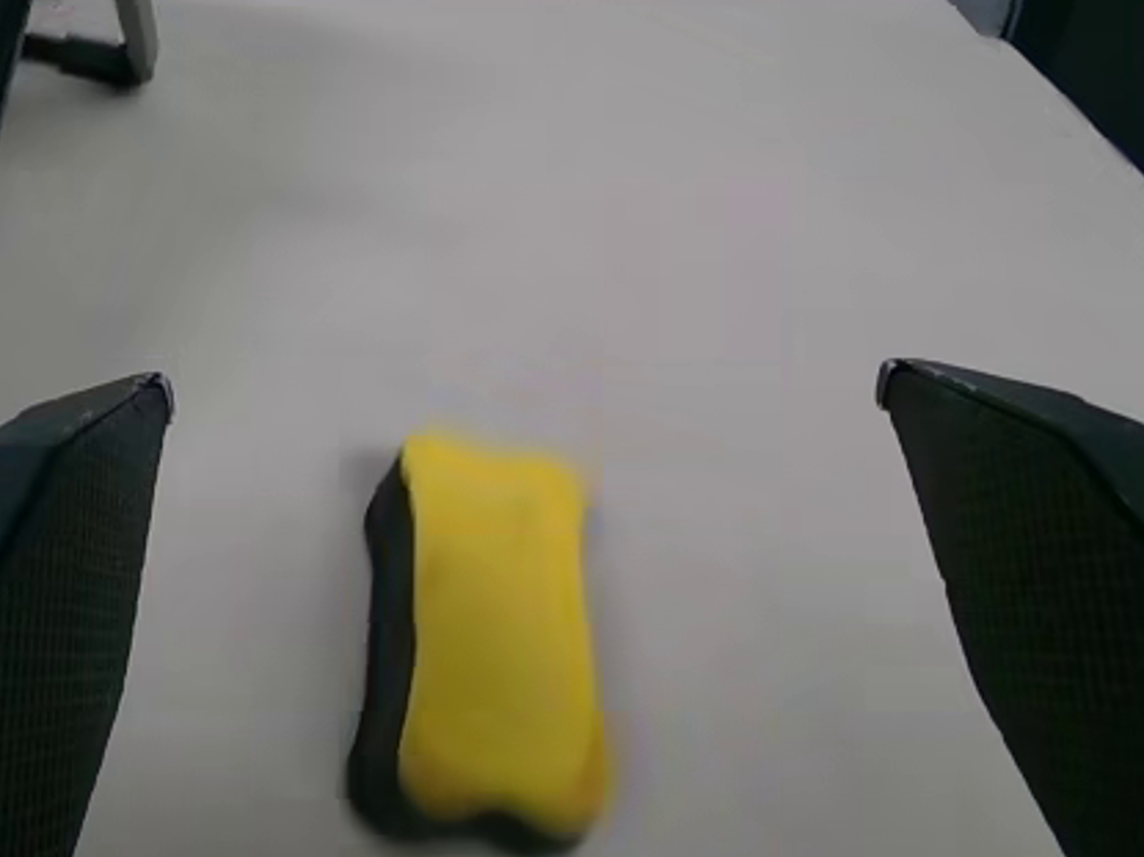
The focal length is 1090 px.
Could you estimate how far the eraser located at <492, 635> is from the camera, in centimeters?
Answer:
~17.7 cm
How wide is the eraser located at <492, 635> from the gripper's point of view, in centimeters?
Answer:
~3.8 cm
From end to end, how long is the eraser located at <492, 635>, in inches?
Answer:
~2.6 in
